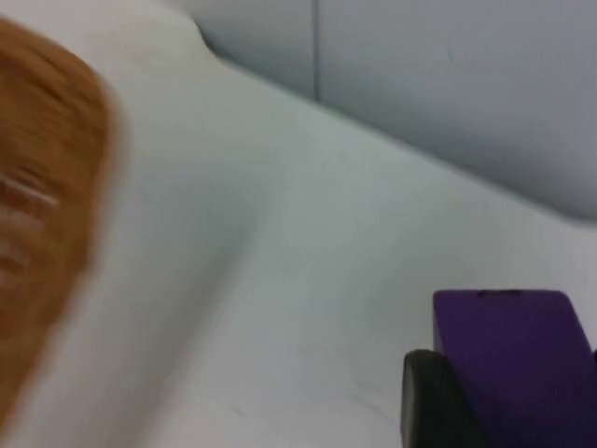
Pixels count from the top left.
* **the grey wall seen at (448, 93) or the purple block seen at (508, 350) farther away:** grey wall
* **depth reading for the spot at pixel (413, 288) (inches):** 17.4
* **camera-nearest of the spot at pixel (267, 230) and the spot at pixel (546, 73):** spot at pixel (546, 73)
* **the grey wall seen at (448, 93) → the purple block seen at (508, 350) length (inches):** 14.3
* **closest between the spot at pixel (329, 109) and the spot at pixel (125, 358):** spot at pixel (125, 358)
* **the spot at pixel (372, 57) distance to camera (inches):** 17.6
